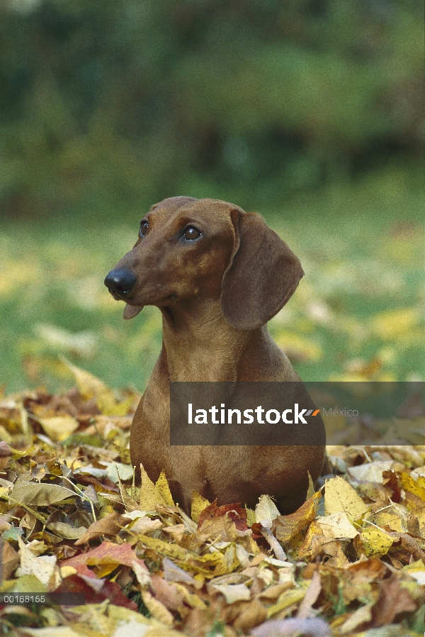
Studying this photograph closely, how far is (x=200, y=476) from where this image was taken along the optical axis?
7.92 feet

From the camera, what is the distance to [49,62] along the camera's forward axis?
13562 mm

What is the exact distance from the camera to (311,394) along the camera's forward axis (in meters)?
4.22

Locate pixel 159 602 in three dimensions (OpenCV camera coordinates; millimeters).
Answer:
(-129, 695, 1934)

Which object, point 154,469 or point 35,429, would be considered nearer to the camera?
point 154,469

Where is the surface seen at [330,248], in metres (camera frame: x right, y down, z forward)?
(1.31, -0.77, 8.77)

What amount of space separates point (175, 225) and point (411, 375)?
2608 millimetres

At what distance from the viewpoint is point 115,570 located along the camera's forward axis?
2.13 meters

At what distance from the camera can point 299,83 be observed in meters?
13.6

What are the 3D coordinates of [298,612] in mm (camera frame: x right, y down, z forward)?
(211, 720, 1937)

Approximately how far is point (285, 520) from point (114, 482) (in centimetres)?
68

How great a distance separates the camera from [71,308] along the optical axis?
20.0 feet

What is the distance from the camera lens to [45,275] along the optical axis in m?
7.46

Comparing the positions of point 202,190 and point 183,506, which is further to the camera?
point 202,190

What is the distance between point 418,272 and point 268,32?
8.63 meters

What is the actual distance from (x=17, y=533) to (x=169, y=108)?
12.4 m

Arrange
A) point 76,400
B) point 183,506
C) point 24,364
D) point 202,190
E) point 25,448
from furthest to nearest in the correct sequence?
point 202,190 → point 24,364 → point 76,400 → point 25,448 → point 183,506

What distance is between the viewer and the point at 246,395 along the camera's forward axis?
7.98 feet

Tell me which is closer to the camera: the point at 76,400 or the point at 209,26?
the point at 76,400

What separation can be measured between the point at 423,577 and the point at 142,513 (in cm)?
82

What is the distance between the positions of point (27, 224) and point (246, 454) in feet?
32.9

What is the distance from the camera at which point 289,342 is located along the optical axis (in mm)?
4984

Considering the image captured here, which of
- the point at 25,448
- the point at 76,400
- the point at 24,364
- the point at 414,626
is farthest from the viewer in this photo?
the point at 24,364
